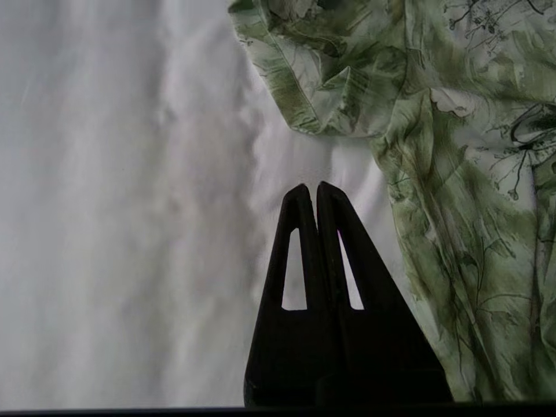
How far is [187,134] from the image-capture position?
0.27m

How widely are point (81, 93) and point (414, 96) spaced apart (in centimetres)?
24.6

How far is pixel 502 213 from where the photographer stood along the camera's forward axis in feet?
1.07

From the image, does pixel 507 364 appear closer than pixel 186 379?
No

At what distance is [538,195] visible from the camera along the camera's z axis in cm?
34.0

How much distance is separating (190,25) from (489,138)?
258mm

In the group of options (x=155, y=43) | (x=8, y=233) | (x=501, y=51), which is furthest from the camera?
(x=501, y=51)

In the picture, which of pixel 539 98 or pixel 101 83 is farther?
pixel 539 98

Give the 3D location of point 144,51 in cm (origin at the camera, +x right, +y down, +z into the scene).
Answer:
(-9.8, -11.5, 27.6)

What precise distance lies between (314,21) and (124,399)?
30.6cm

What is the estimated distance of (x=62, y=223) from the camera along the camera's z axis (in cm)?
23.5

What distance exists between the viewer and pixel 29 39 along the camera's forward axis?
0.25 metres

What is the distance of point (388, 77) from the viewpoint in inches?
11.71

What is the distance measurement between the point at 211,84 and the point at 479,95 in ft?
0.71

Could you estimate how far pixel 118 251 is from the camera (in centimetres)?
24.1

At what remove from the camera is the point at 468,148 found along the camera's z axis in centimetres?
33.2

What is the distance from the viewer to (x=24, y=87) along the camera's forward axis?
245mm

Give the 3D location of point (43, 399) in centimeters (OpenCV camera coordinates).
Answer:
(-13.4, 10.9, 21.2)

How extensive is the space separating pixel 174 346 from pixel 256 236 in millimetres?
92

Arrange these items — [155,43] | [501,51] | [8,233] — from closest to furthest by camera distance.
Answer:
[8,233], [155,43], [501,51]

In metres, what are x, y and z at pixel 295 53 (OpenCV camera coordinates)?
(0.014, -0.123, 0.300)

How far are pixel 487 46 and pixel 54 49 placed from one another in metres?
0.37

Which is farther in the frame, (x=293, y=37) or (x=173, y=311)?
(x=293, y=37)
